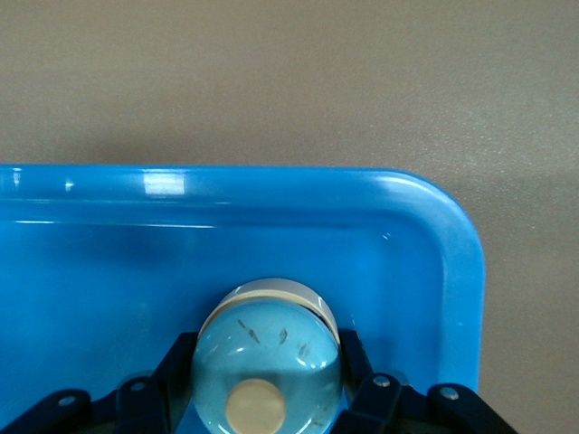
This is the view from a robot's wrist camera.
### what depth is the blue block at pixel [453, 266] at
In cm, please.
Not in view.

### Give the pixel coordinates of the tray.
[452, 270]

